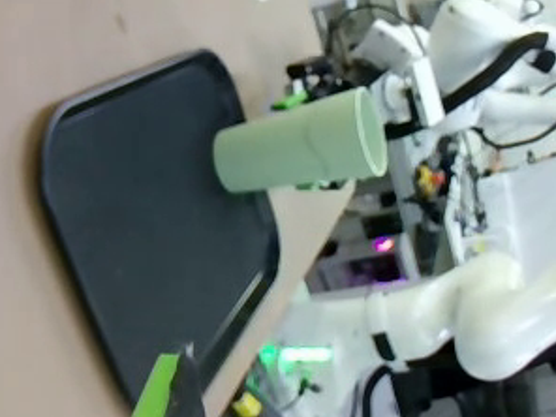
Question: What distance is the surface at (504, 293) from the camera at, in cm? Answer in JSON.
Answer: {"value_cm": 94.8}

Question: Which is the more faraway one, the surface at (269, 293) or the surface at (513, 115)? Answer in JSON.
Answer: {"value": "surface at (513, 115)"}

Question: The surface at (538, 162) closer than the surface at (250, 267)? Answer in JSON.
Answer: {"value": false}

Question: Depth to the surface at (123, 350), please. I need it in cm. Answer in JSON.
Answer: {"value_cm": 50.2}

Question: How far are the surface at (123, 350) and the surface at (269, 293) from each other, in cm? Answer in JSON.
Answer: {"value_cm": 27.0}

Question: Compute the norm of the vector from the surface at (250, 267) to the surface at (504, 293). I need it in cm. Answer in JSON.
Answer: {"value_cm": 41.9}

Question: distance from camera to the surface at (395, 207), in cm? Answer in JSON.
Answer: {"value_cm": 242.4}

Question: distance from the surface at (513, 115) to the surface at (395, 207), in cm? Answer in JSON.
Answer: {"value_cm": 52.9}

